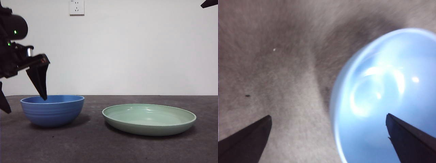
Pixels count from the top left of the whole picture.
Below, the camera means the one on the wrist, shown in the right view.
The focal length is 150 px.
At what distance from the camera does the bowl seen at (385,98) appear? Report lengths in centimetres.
The bowl seen at (385,98) sits about 17.2 centimetres away.

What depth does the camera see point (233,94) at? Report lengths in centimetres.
13.5 centimetres from the camera.

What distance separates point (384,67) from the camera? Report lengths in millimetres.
Estimated at 165 millimetres.

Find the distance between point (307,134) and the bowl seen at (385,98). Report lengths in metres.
approx 0.093 metres

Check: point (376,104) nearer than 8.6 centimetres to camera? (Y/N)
N

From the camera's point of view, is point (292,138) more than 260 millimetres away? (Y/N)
N

